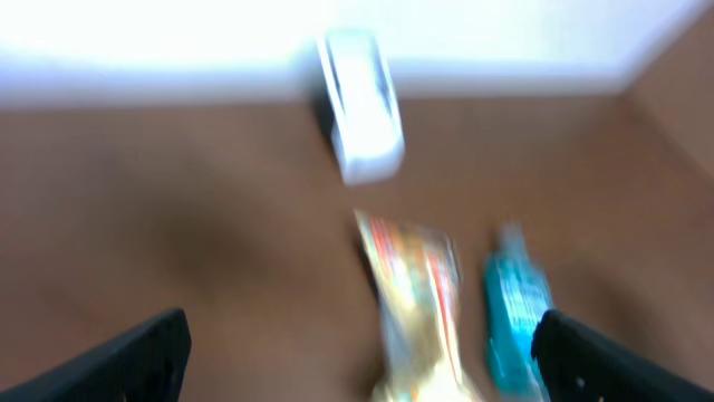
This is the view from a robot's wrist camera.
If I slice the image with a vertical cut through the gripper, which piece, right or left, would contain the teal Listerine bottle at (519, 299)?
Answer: right
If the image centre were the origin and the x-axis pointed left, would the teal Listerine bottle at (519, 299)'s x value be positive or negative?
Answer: negative
